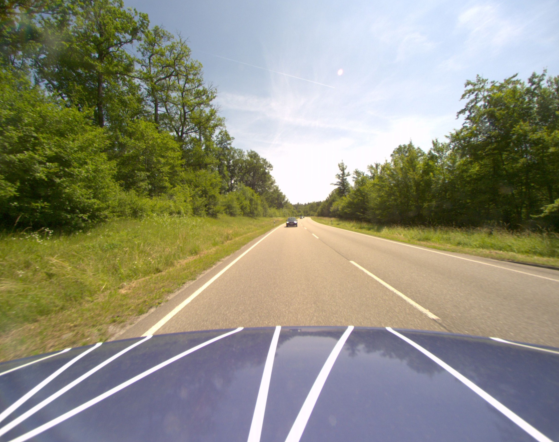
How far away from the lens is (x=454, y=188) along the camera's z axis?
66.4ft

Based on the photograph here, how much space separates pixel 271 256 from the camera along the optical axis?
29.7 ft

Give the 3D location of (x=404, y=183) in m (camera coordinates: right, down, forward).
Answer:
(13.53, -4.07, 23.21)

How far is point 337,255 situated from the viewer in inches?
357

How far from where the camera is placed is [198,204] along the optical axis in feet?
77.1

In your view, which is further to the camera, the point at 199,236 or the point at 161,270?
the point at 199,236

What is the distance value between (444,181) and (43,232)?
95.7 feet

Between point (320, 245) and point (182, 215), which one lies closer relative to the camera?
point (320, 245)

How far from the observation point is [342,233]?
19157mm

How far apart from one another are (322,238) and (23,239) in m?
14.7

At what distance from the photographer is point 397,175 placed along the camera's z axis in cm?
2443

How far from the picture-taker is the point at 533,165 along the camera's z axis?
1466 cm

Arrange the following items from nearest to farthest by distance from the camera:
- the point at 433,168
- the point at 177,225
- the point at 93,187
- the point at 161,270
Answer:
the point at 161,270
the point at 93,187
the point at 177,225
the point at 433,168

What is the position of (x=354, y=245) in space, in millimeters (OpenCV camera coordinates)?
(4126, 1339, 11880)

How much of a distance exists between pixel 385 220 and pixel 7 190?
3158 centimetres

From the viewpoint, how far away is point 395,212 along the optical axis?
26.4 meters

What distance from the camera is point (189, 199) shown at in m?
23.5

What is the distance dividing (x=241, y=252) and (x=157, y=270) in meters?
4.16

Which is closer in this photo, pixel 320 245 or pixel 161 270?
pixel 161 270

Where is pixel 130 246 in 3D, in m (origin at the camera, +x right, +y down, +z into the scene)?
(-6.45, 1.09, 9.29)

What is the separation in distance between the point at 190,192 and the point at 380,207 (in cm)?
2180

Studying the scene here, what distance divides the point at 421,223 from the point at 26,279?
2800 cm

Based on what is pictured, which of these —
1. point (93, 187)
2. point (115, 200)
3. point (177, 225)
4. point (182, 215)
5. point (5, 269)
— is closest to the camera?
point (5, 269)
